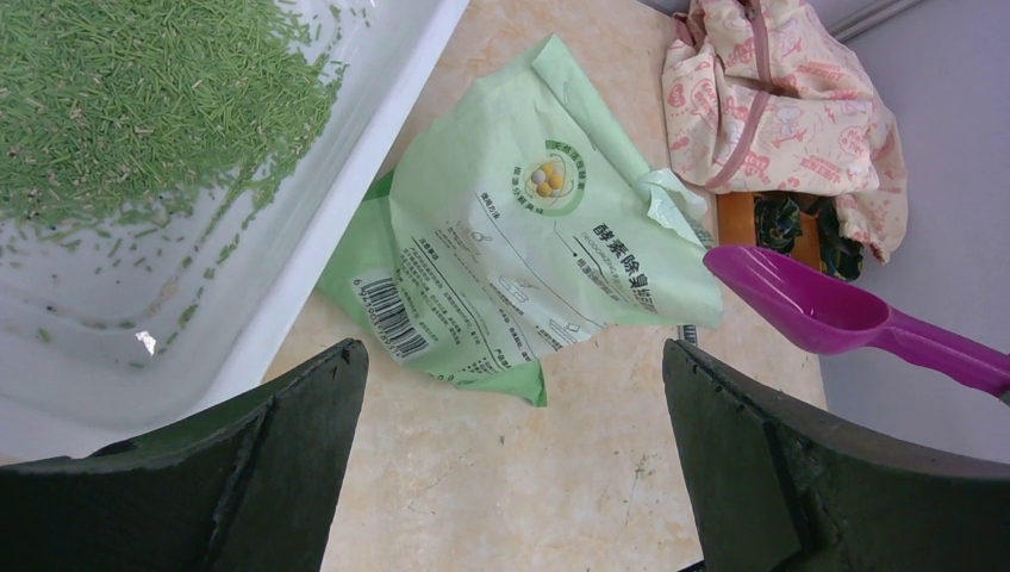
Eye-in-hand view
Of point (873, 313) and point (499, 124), point (873, 313) is higher.
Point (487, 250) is one hundred thirty-five millimetres above the floor.
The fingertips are two hundred sixty-seven millimetres off the floor.
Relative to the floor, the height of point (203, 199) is zero millimetres.
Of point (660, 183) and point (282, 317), point (282, 317) is lower.
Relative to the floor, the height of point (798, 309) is two hundred eighteen millimetres.
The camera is three hundred ninety millimetres above the floor.
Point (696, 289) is one hundred eighty-seven millimetres above the floor.
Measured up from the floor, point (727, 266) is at one hundred eighty-three millimetres.
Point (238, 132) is zero millimetres above the floor.
